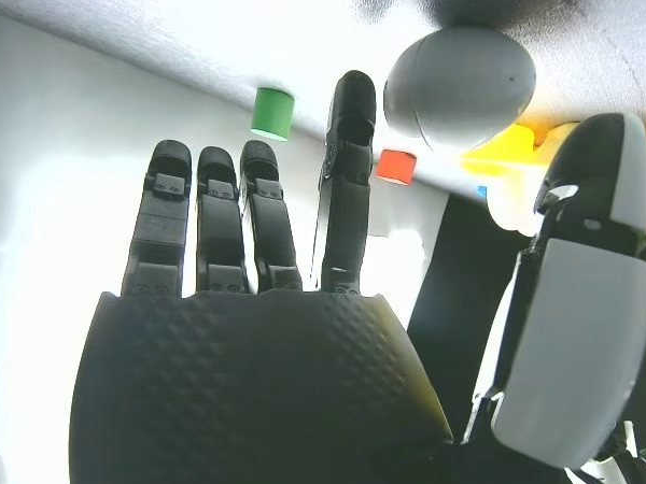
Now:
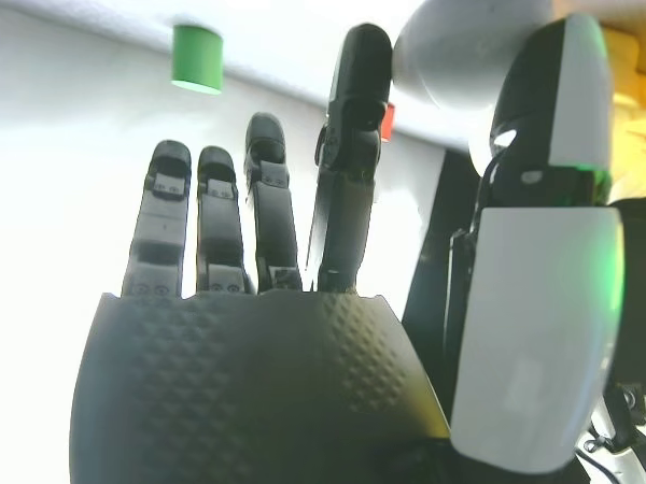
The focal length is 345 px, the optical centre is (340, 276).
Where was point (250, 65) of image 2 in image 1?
[304, 117]
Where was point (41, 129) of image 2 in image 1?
[124, 155]
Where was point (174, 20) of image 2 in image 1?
[258, 82]
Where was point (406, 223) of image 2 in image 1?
[412, 257]
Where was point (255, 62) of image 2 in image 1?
[309, 116]
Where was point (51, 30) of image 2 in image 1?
[145, 77]
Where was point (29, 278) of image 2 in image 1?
[92, 281]
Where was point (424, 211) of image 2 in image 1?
[428, 247]
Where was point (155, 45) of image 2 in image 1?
[228, 96]
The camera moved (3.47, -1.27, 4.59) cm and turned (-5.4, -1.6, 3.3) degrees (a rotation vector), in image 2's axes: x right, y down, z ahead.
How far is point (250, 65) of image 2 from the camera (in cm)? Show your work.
Match in image 1: (304, 117)
Lens distortion: small
Without the rotation = (304, 117) rotated by (5.4, 1.6, -3.3) degrees = (302, 78)
Parallax in x = 302 − 250 = 52 px
Pixels from centre = 302 − 340 = -38 px
Depth = (focal length × move right − pixels from centre × move ahead) ÷ parallax = (345 × 3.47 − (-38) × 4.59) ÷ 52 = (1197.15 − (-174.42)) ÷ 52 = 1371.57 ÷ 52 = 26.4 cm
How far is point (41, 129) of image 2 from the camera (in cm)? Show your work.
Match in image 1: (124, 155)
Lens distortion: too large to triangulate
Depth by eye ≈ 24.0 cm
